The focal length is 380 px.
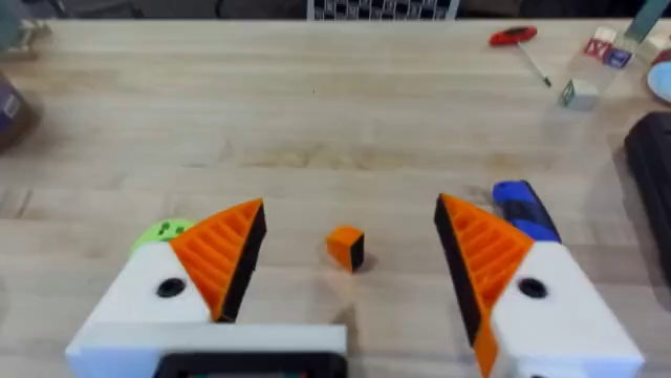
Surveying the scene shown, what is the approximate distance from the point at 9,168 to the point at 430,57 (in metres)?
0.635

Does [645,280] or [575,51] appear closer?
[645,280]

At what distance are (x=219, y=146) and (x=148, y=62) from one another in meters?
0.236

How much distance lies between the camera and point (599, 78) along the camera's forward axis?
22.35 inches

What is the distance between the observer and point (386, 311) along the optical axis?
0.409m

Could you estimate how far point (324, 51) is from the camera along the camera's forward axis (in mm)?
630

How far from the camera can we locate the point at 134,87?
1.991ft

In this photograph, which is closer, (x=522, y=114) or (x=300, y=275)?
(x=300, y=275)

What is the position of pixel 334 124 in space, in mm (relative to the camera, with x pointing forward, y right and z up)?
(545, -7, 84)

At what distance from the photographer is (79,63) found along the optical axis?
2.119 feet

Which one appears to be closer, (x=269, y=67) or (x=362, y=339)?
(x=362, y=339)

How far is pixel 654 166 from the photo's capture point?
17.21 inches

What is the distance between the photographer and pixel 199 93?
0.591 m

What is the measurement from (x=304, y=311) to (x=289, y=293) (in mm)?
26

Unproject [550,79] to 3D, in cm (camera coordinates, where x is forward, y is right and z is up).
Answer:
(57.2, 31.5, 15.6)

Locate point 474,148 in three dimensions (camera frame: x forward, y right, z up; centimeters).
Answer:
(51.2, 17.9, 4.7)

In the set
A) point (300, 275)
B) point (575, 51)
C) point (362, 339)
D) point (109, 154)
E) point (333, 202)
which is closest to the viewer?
point (362, 339)

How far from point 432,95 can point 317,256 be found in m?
0.297

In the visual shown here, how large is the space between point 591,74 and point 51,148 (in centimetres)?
79.7

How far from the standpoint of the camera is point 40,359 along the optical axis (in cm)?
40.0

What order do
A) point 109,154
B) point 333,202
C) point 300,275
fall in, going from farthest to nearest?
1. point 109,154
2. point 333,202
3. point 300,275

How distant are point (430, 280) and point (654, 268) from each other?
246 mm

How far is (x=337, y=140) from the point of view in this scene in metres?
0.530
